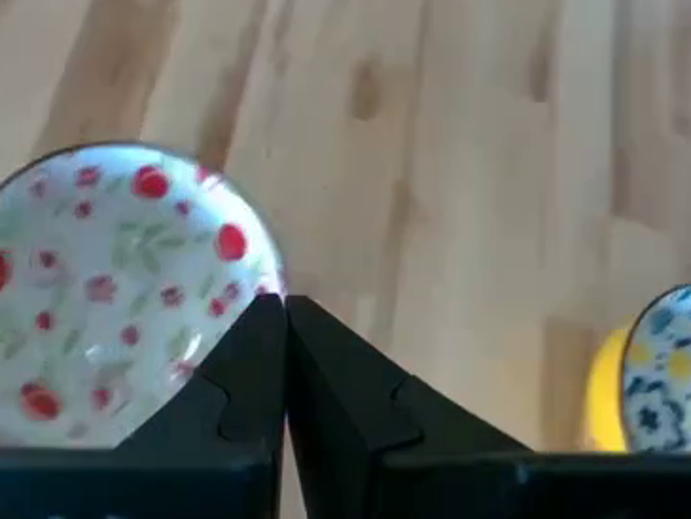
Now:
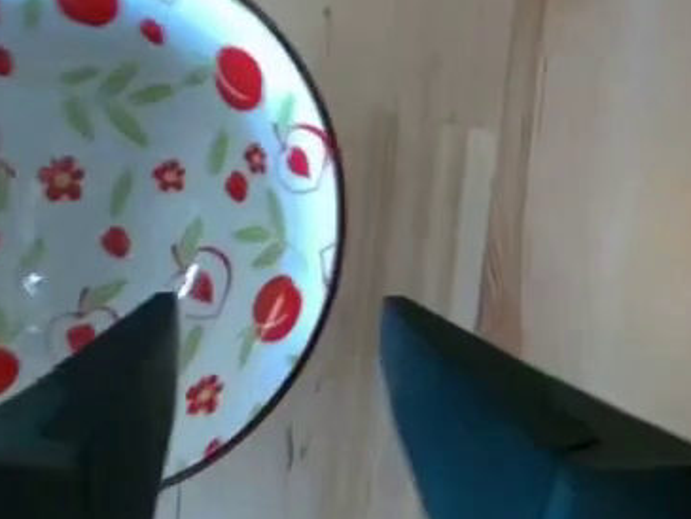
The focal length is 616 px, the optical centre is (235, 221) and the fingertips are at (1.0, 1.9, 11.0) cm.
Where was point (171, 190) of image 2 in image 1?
[172, 305]
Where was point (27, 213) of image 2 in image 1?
[75, 307]
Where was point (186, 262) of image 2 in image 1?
[176, 354]
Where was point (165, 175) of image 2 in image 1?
[169, 295]
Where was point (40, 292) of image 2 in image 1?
[74, 361]
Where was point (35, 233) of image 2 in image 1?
[77, 322]
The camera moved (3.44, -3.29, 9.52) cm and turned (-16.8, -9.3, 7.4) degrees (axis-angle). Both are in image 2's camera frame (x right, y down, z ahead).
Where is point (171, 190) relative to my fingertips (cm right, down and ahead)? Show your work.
Same point in image 1: (172, 305)
Lens distortion: small
Corrected for the turn = (172, 305) rotated by (16.8, 9.3, -7.4) degrees = (272, 124)
Shift in x = 272 - 171 = 101 px
Pixels from centre = 272 - 235 = 37 px
Depth = (focal length * move right - pixels from centre * move ahead) / shift = (616 * 3.44 - 37 * 9.52) / 101 = (2119.04 - 352.24) / 101 = 1766.8 / 101 = 17.5 cm
Right of the camera = (x - centre x) * depth / focal length = (171 - 235) * 17.5 / 616 = -1.8 cm
Down from the camera = (y - centre y) * depth / focal length = (190 - 221) * 17.5 / 616 = -0.9 cm
Offset = (right, down, depth) - fingertips = (-1.8, -0.9, 17.5) - (1.0, 1.9, 11.0) = (-2.8, -2.8, 6.5) cm
Between the fingers? no
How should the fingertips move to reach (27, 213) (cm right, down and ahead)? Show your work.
Same point in image 1: (75, 307)
Lens distortion: small
Corrected for the turn = (75, 307) rotated by (16.8, 9.3, -7.4) degrees = (179, 138)
Shift in x = 179 - 27 = 152 px
Pixels from centre = 179 - 235 = -56 px
Depth = (focal length * move right - pixels from centre * move ahead) / shift = (616 * 3.44 - (-56) * 9.52) / 152 = (2119.04 - (-533.12)) / 152 = 2652.16 / 152 = 17.4 cm
Right of the camera = (x - centre x) * depth / focal length = (27 - 235) * 17.4 / 616 = -5.9 cm
Down from the camera = (y - centre y) * depth / focal length = (213 - 221) * 17.4 / 616 = -0.2 cm
Offset = (right, down, depth) - fingertips = (-5.9, -0.2, 17.4) - (1.0, 1.9, 11.0) = (-6.9, -2.1, 6.4) cm
Between the fingers? no
